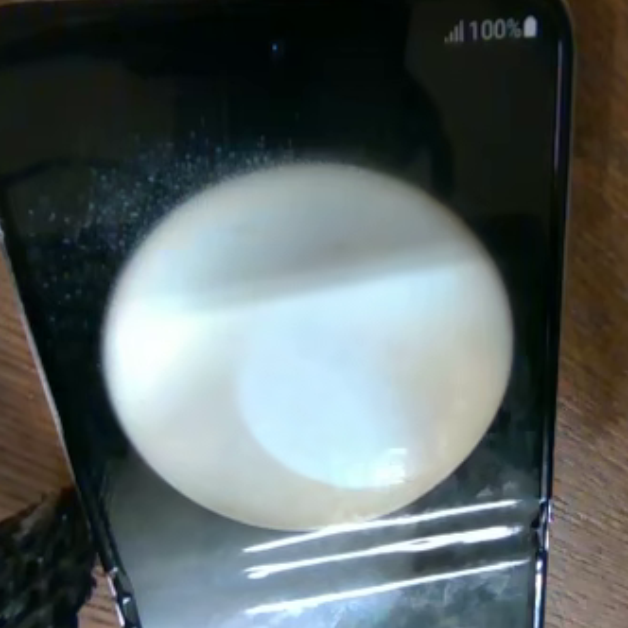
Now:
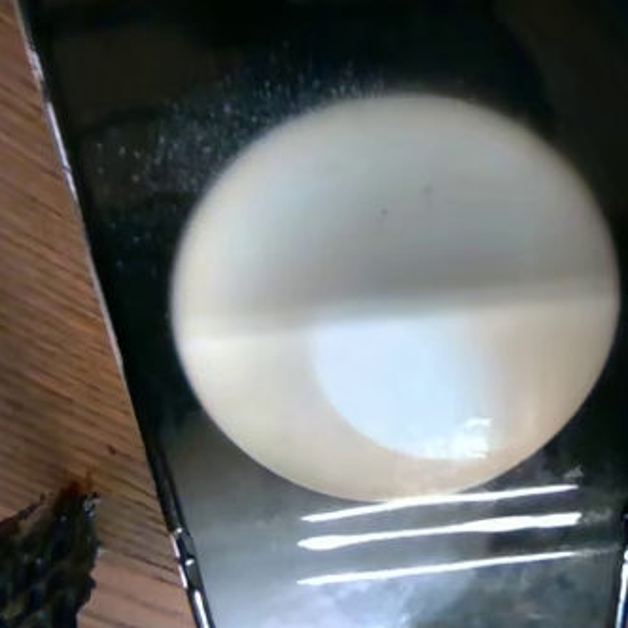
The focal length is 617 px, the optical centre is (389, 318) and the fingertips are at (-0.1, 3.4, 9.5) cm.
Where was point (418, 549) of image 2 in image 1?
[346, 573]
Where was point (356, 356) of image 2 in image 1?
[278, 396]
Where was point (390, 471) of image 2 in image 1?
[316, 501]
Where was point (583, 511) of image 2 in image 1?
[496, 527]
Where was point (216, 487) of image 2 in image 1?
[149, 525]
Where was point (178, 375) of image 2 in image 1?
[111, 422]
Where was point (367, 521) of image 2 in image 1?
[296, 549]
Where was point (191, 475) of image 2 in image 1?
[125, 516]
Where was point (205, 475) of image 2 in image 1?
[138, 516]
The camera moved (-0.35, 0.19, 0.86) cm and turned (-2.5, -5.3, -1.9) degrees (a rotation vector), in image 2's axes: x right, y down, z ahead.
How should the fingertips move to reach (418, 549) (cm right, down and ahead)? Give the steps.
In image 1: (346, 573)
Lens distortion: small
Corrected for the turn = (346, 573) rotated by (2.5, 5.3, 1.9) degrees = (396, 541)
Parallax in x = 396 - 418 = -22 px
Pixels from centre = 396 - 389 = 7 px
Depth = (focal length · move right - pixels from centre · move ahead) / parallax = (617 · (-0.35) - 7 · 0.86) / (-22) = (-215.95 - 6.02) / (-22) = -221.97 / (-22) = 10.1 cm
Right of the camera = (x - centre x) · depth / focal length = (418 - 389) · 10.1 / 617 = 0.5 cm
Down from the camera = (y - centre y) · depth / focal length = (549 - 318) · 10.1 / 617 = 3.8 cm
From the fingertips = (right, down, depth) - fingertips = (0.5, 3.8, 10.1) - (-0.1, 3.4, 9.5) = (0.6, 0.4, 0.6) cm
Would closing now pinch that exact spot? yes
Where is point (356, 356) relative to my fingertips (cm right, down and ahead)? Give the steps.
In image 1: (278, 396)
Lens distortion: small
Corrected for the turn = (278, 396) rotated by (2.5, 5.3, 1.9) degrees = (334, 365)
Parallax in x = 334 - 356 = -22 px
Pixels from centre = 334 - 389 = -55 px
Depth = (focal length · move right - pixels from centre · move ahead) / parallax = (617 · (-0.35) - (-55) · 0.86) / (-22) = (-215.95 - (-47.3)) / (-22) = -168.65 / (-22) = 7.7 cm
Right of the camera = (x - centre x) · depth / focal length = (356 - 389) · 7.7 / 617 = -0.4 cm
Down from the camera = (y - centre y) · depth / focal length = (356 - 318) · 7.7 / 617 = 0.5 cm
From the fingertips = (right, down, depth) - fingertips = (-0.4, 0.5, 7.7) - (-0.1, 3.4, 9.5) = (-0.3, -2.9, -1.8) cm
Would closing now pinch that exact spot? no
